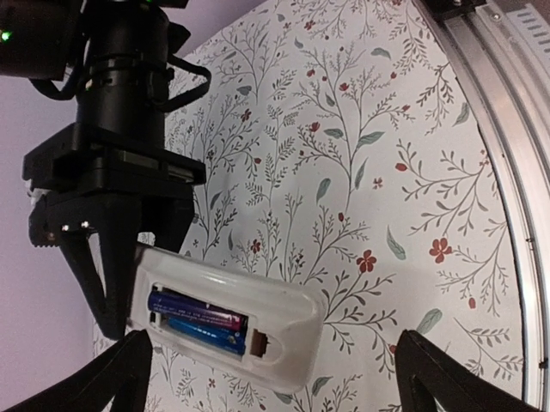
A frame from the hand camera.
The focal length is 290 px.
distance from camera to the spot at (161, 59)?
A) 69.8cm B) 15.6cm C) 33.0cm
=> B
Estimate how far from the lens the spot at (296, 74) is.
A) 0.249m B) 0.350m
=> B
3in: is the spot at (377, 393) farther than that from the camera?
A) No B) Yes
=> B
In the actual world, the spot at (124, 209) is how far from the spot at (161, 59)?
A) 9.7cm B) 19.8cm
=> A
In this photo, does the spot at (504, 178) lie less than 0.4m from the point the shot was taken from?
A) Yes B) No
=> A
